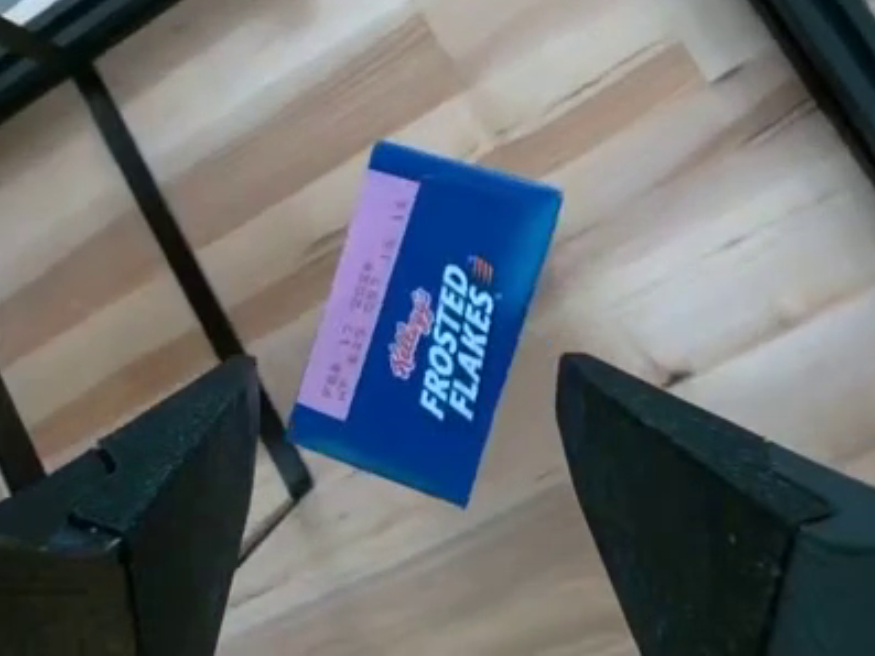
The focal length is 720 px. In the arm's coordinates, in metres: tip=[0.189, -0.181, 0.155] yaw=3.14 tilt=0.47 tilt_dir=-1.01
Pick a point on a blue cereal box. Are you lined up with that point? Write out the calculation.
Blue cereal box: pixel (455, 223)
Where the gripper would land: (454, 355)
Error right in the image: about 0.000 m
Error up in the image: about 0.028 m
Image right, in the arm's axes = (cos(yaw), sin(yaw)) = (cos(3.14), sin(3.14)) = (-1.000, 0.002)
Image up, in the arm's axes = (-sin(yaw), cos(yaw)) = (-0.002, -1.000)
Move = error right * image right + error up * image up = 0.000 * (-1.000, 0.002) + 0.028 * (-0.002, -1.000) = (0.000, -0.028) m
Goal = tip + move = (0.189, -0.181) + (0.000, -0.028) = (0.189, -0.209) m
Length of the move = sqrt(0.000^2 + (-0.028)^2) = 0.028 m
Lined up (within 0.02 m)? 0.028 >= 0.02, so no
